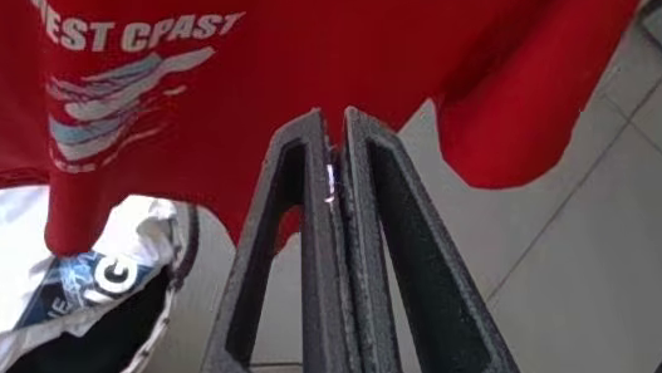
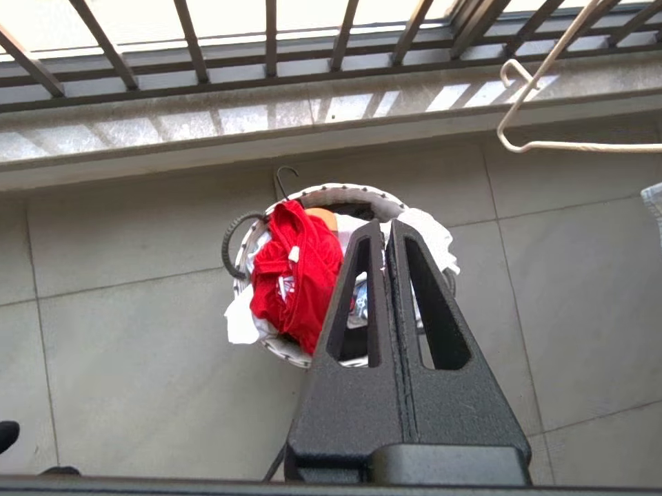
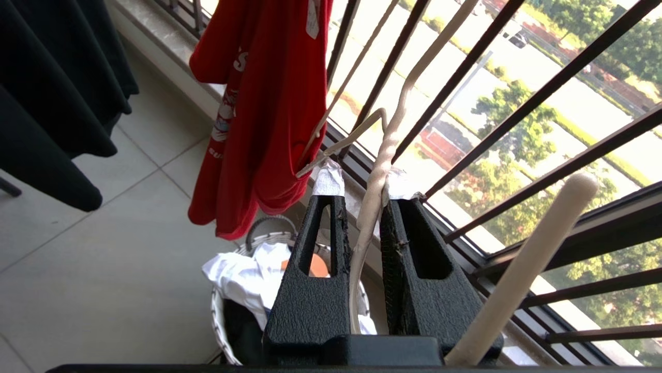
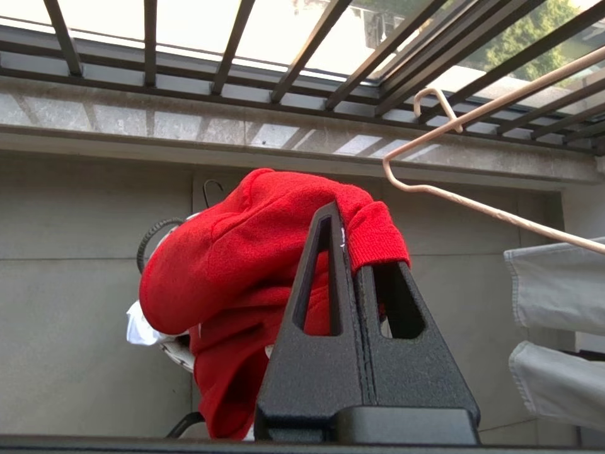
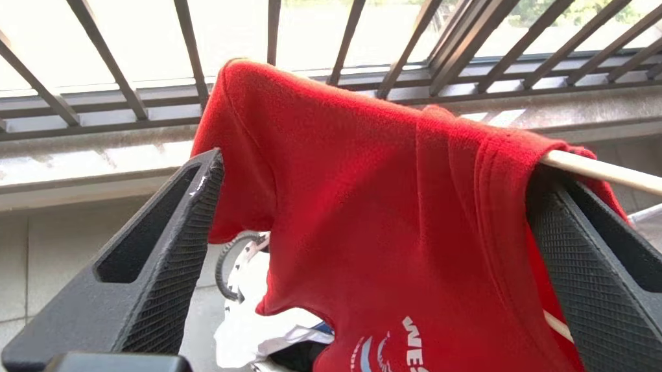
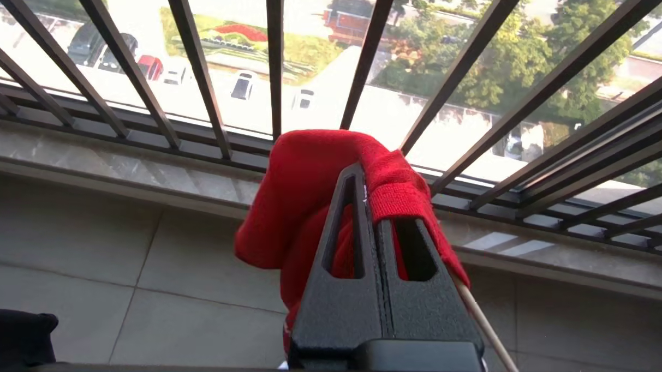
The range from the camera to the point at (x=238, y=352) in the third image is 708 millimeters.
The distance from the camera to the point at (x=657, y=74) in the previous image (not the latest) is 1177 millimeters.
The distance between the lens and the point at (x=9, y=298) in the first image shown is 888 millimeters.
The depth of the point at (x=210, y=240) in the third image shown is 1150 millimeters.
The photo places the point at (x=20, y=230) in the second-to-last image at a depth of 1101 millimeters.
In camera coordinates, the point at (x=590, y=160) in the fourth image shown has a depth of 1369 millimeters.
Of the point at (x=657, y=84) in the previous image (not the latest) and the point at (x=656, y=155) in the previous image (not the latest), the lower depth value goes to the point at (x=657, y=84) in the previous image (not the latest).
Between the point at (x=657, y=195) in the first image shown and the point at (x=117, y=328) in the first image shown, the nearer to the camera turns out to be the point at (x=117, y=328) in the first image shown.
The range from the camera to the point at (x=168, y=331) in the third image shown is 1001 millimeters.
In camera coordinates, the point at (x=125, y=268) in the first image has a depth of 927 millimeters.
